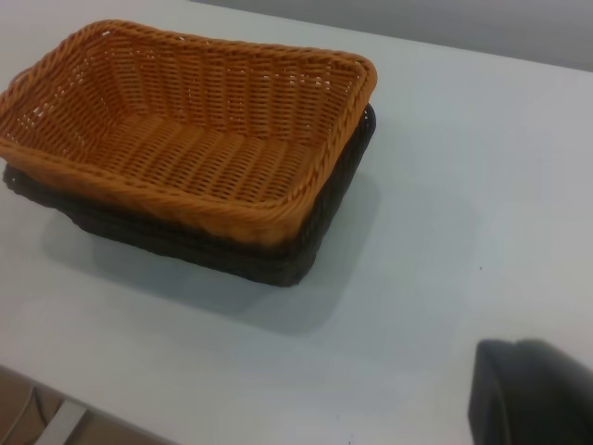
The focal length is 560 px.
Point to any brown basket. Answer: <195, 158>
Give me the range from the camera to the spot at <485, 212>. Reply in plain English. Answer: The camera sees the spot at <485, 212> at a depth of 48.2 centimeters.
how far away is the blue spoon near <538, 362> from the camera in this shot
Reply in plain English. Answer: I don't see the blue spoon anywhere in the frame.
